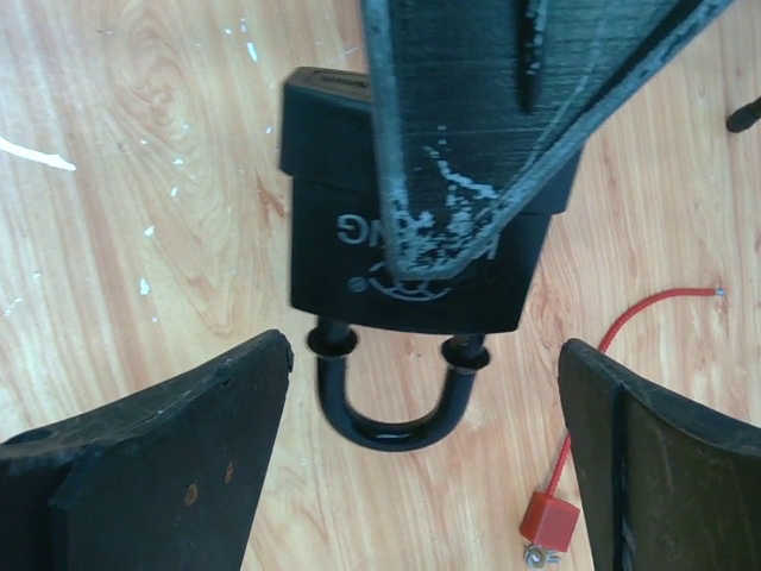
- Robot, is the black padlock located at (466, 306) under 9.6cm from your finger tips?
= yep
